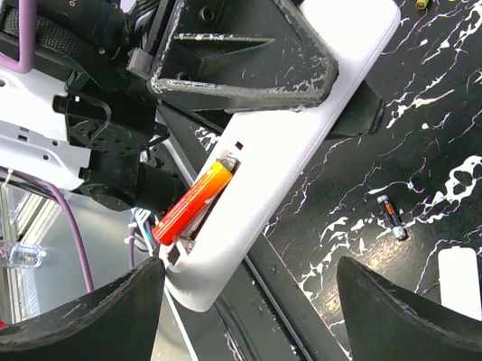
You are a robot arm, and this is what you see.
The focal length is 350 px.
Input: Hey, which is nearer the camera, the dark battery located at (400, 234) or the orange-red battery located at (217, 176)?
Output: the orange-red battery
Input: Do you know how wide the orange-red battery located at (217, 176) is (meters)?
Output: 0.010 meters
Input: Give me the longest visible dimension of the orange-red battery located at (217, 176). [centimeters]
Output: 4.6 centimeters
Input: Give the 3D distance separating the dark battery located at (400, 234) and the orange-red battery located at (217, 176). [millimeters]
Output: 223 millimeters
